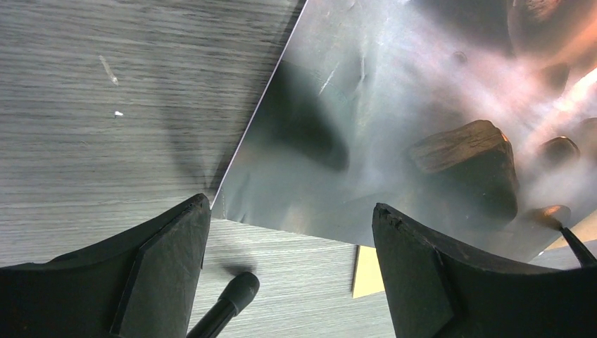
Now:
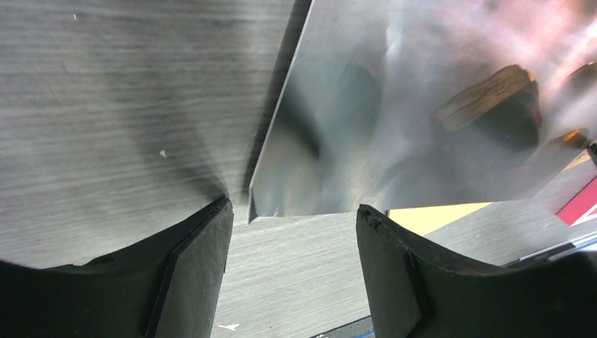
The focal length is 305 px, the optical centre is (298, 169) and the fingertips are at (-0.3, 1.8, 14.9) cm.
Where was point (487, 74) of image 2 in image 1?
[460, 123]
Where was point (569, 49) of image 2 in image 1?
[540, 118]
